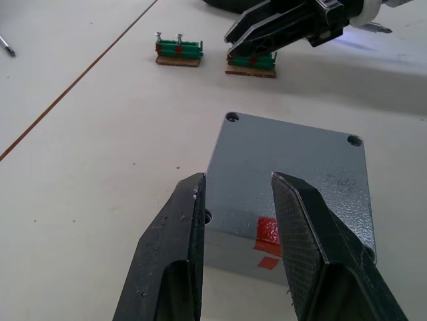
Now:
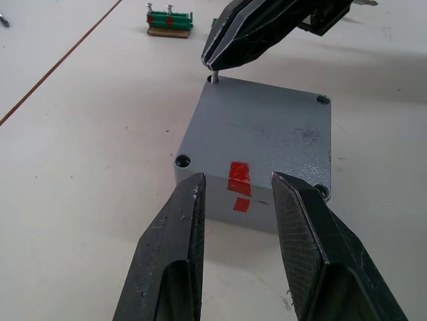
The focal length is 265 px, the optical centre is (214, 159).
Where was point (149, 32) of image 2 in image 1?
[157, 61]
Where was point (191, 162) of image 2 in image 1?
[211, 217]
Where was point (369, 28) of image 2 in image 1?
[384, 56]
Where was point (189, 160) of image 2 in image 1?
[208, 215]
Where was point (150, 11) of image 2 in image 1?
[159, 39]
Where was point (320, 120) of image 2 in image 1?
[354, 165]
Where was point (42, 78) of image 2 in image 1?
[46, 110]
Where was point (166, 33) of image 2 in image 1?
[176, 62]
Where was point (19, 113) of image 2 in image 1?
[19, 147]
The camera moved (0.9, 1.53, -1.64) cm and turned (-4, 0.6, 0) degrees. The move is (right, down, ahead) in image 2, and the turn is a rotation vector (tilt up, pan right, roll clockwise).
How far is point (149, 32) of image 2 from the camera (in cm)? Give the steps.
Match in image 1: (157, 61)
Lens distortion: small
With the camera's turn undone = (157, 61) rotated by (4, -0.6, 0) degrees = (152, 39)
Parallax in y = 39 - 32 = 7 px, too small to triangulate
Depth by eye: about 27.6 cm
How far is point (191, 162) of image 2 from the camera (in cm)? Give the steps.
Match in image 1: (211, 217)
Lens distortion: small
With the camera's turn undone = (211, 217) rotated by (4, -0.6, 0) degrees = (208, 198)
Parallax in y = 198 - 162 = 36 px
Pixels from centre = 198 - 159 = 39 px
Depth = (focal length * move down - pixels from centre * move ahead) / parallax = (265 * 1.53 - 39 * (-1.64)) / 36 = (405.45 - (-63.96)) / 36 = 469.41 / 36 = 13.0 cm
